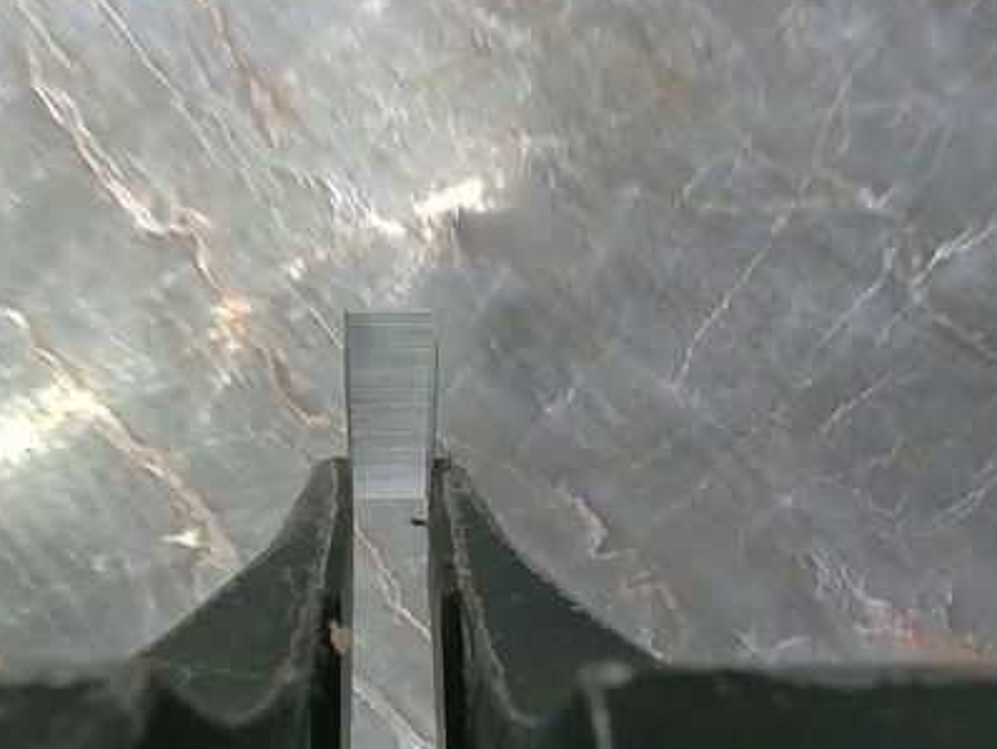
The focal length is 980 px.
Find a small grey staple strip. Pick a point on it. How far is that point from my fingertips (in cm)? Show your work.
Where the fingertips would meet: pixel (391, 490), depth ≈ 14.9 cm
Small grey staple strip: pixel (392, 349), depth ≈ 13.4 cm
Ahead = object depth - fingertip depth = 13.4 - 14.9 = -1.5 cm
Right of the fingertips ≈ 0.0 cm
Down from the fingertips ≈ -2.1 cm
Distance = √(ahead² + right² + down²) = √((-1.5)² + 0.0² + (-2.1)²) = 2.6 cm
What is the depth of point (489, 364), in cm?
16.4
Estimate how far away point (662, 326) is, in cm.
15.5
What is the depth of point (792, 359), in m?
0.15
